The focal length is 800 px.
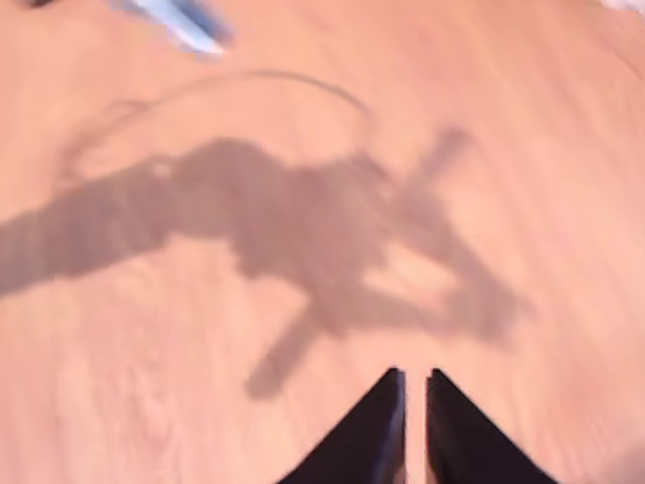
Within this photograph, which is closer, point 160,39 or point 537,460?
point 537,460

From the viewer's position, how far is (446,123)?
0.52m

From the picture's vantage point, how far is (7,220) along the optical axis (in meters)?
0.56

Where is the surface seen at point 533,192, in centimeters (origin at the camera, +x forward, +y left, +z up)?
(47.2, -12.7, 3.0)

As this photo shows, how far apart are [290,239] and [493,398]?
0.528ft

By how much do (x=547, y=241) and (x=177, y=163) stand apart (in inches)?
9.99

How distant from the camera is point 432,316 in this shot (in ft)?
1.46

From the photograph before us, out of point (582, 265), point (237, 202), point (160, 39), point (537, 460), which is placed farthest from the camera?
point (160, 39)

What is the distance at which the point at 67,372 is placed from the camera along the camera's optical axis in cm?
48.7

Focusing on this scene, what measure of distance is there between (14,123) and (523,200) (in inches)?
14.77

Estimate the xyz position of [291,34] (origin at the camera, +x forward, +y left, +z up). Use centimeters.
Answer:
(59.1, 2.2, 15.4)

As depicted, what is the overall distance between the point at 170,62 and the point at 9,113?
0.406 ft

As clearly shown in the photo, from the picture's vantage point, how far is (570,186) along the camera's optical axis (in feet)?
1.53

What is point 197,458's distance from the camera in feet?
1.44

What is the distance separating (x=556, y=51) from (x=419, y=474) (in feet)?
0.97

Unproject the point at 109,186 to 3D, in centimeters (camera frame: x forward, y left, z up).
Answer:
(55.4, 14.2, 3.8)

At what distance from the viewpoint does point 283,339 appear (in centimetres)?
46.2

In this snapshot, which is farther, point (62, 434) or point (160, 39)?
point (160, 39)

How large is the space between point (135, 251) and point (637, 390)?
312 mm

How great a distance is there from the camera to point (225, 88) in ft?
1.90

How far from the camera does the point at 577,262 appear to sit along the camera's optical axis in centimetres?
44.1

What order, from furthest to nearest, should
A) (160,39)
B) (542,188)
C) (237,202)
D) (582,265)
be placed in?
(160,39) > (237,202) > (542,188) > (582,265)

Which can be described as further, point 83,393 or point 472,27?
point 472,27
